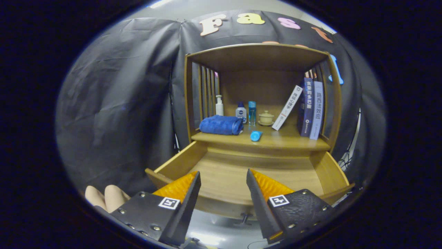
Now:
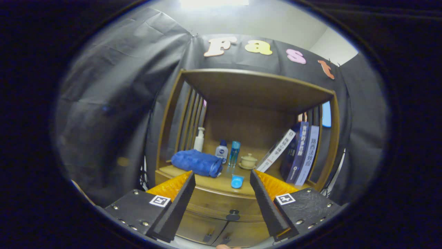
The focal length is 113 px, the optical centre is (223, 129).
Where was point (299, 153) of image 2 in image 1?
[308, 106]
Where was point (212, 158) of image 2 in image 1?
[233, 119]
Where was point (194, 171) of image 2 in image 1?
[220, 131]
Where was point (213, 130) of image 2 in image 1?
[230, 94]
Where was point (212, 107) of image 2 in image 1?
[223, 75]
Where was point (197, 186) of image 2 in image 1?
[223, 142]
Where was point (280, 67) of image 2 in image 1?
[276, 33]
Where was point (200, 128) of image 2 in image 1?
[217, 96]
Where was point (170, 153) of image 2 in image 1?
[197, 123]
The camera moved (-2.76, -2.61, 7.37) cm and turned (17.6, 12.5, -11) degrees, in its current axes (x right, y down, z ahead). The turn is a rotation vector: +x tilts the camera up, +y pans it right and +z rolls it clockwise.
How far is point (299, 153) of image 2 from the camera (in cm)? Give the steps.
Same point in image 1: (308, 106)
Lens distortion: too large to triangulate
Estimated depth ≈ 33.6 cm
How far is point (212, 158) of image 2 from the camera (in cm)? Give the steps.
Same point in image 1: (233, 119)
Lens distortion: too large to triangulate
Estimated depth ≈ 39.3 cm
